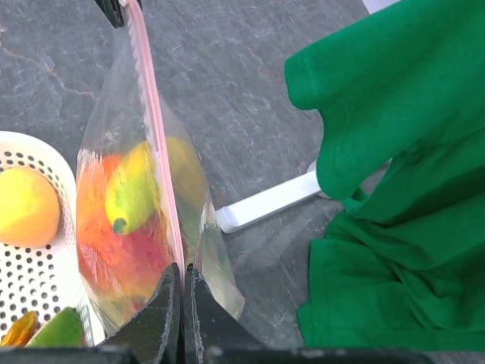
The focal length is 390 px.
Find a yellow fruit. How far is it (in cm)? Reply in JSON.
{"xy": [18, 211], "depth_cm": 37.2}
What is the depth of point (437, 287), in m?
0.449
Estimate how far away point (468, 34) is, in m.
0.182
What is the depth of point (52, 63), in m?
0.538
